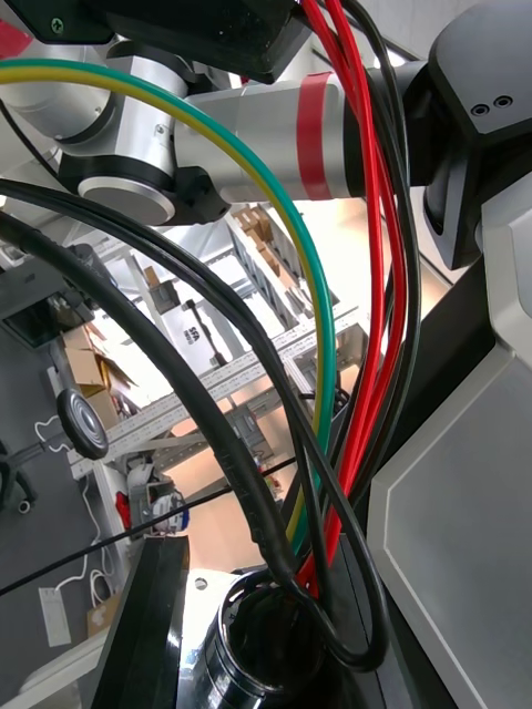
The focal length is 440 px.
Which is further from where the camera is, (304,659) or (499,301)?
(499,301)

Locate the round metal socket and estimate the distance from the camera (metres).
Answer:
(251,649), 0.084 metres

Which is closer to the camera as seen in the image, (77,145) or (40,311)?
(77,145)

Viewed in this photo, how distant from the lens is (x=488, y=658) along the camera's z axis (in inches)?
5.54

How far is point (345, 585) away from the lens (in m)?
0.087

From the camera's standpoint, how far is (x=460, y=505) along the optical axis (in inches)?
6.23

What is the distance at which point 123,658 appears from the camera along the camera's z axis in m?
0.069

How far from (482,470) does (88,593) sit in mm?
2661

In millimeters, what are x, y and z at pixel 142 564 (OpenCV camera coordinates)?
(-25, 44, 90)

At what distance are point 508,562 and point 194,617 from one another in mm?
113

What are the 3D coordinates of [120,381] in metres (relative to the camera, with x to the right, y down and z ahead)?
(-1.023, 0.208, 3.131)

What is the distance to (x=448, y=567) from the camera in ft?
0.505

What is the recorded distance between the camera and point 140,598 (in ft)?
0.267

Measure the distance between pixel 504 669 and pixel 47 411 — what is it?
262.1cm

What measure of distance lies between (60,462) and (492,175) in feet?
8.564

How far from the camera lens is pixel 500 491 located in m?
0.154

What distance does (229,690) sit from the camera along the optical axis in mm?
81

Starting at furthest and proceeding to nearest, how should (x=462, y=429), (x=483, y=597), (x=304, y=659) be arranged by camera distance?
1. (x=462, y=429)
2. (x=483, y=597)
3. (x=304, y=659)
